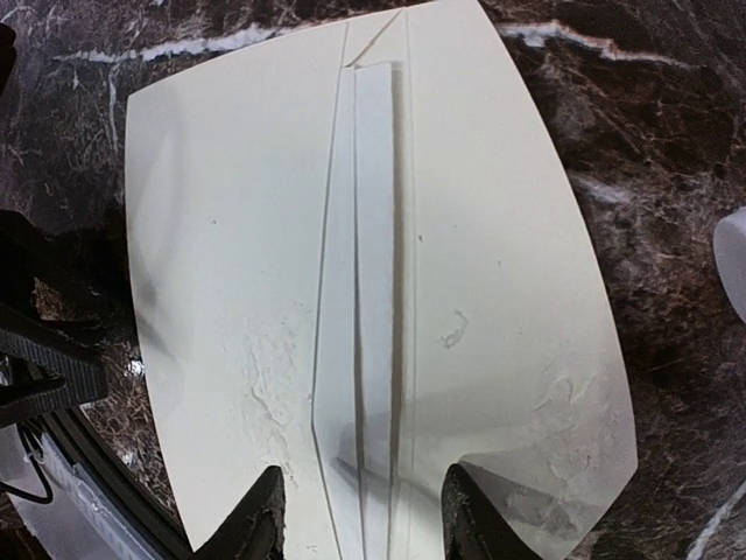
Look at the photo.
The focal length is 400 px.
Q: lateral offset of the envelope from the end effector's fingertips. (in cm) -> Something like 0.2 centimetres to the right.
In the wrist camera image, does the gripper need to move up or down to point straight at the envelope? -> The gripper should go up.
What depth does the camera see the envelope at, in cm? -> I'd say 9.6 centimetres.
